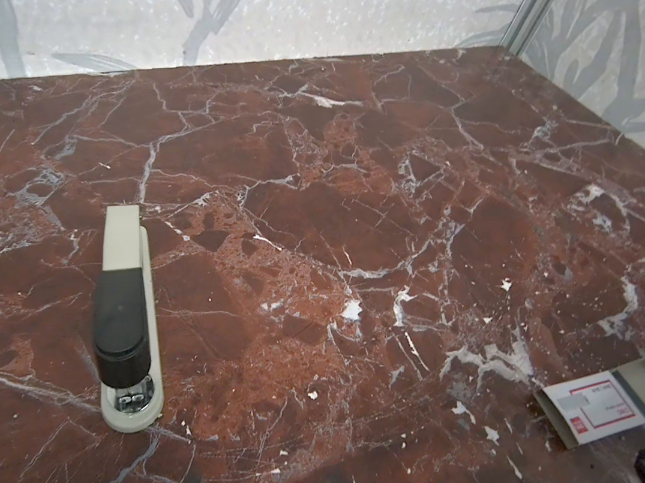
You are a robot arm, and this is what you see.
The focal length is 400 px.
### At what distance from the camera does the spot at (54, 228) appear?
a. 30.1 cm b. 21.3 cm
a. 30.1 cm

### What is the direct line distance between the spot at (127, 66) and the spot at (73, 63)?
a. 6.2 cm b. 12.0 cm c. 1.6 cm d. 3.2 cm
a. 6.2 cm

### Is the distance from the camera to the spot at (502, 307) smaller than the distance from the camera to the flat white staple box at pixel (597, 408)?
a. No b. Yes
a. No

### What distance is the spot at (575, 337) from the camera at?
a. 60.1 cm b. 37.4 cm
b. 37.4 cm

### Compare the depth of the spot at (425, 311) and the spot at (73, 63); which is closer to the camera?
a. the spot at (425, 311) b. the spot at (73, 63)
a. the spot at (425, 311)

